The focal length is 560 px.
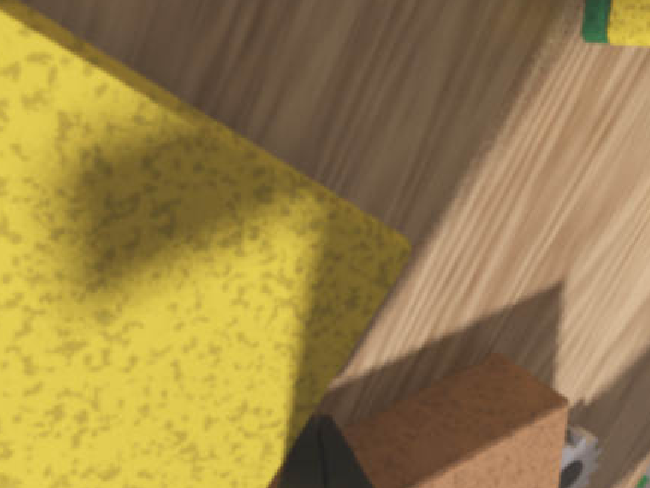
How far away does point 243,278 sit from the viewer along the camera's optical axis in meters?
0.08

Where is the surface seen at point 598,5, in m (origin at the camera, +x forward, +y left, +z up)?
(0.140, -0.064, 0.056)

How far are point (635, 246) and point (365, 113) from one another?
12.2 cm

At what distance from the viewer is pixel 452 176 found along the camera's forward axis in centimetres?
14.3

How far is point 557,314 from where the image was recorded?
18.8 cm

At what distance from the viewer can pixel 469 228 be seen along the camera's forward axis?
0.15 meters

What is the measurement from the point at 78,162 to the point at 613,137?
15.3cm

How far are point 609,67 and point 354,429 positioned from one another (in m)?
0.12

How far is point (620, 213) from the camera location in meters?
0.18

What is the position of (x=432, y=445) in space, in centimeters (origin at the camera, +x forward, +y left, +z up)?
(14.7, -2.7, -5.3)

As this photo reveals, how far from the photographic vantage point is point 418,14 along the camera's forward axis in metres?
0.12

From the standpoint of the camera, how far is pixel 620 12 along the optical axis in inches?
5.36

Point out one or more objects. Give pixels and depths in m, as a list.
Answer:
- sponge (39, 250): 0.067 m
- box (449, 479): 0.143 m

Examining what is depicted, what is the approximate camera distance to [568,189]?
0.549 ft
